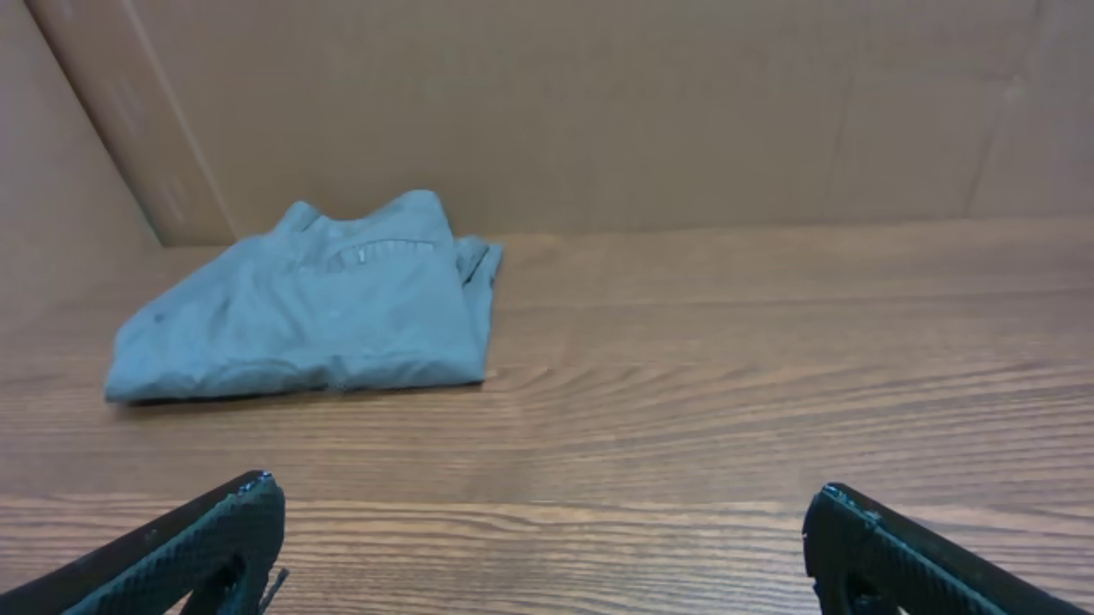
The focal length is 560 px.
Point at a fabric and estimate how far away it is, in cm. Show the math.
Location: (339, 304)
Opposite edges: (151, 303), (491, 285)
Size in the image = sqrt((491 - 151)**2 + (303 - 285)**2) = 340 px
Actual size ~ 27.6 cm
Depth = focal length * actual size / size in the image = 560 * 27.6 / 340 = 45.5 cm
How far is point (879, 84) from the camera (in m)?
0.508
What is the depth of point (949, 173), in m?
0.548
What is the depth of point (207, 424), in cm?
37.8
